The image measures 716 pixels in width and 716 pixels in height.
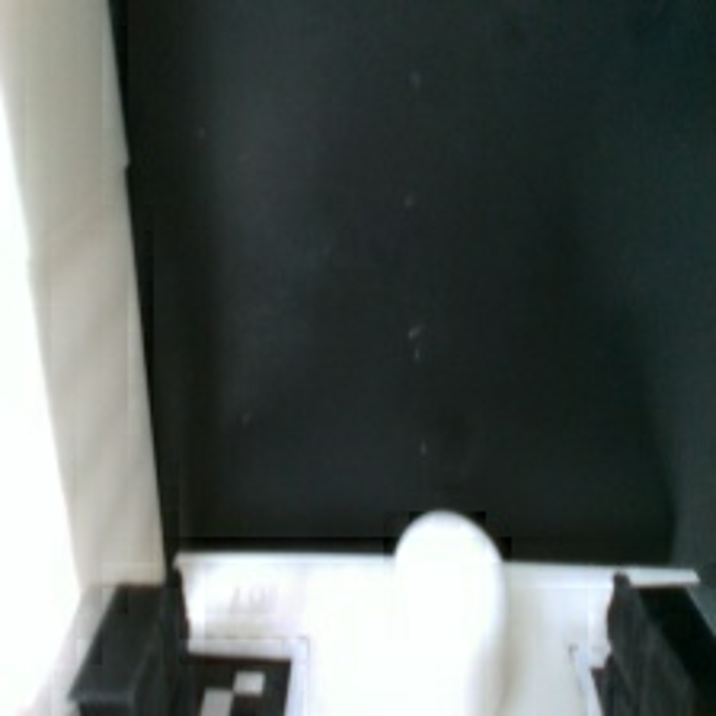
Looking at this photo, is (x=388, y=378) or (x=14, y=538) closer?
(x=14, y=538)

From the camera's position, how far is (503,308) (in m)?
0.101

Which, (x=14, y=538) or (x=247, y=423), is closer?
(x=14, y=538)

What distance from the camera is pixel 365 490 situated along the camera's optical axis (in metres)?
0.112

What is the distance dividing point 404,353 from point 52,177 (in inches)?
2.49

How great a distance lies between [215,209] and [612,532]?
9.3cm

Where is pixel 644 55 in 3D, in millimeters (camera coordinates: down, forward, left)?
(-29, 89, -49)

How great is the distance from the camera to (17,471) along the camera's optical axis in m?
0.079

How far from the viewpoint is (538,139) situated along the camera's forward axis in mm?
93

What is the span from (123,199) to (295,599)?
54mm

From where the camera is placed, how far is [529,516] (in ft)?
0.368

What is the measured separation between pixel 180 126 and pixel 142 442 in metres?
0.038

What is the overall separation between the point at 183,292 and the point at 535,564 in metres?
0.081

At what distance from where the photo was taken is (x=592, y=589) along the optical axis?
104 mm

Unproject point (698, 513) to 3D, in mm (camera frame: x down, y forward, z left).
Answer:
(20, 110, -73)

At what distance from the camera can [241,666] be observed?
94 mm

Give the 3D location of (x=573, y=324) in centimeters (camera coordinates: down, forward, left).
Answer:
(-0.3, 10.1, -4.2)

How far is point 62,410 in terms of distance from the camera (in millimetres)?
80

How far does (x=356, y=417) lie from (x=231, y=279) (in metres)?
0.030

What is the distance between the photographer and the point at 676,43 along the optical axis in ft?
0.289
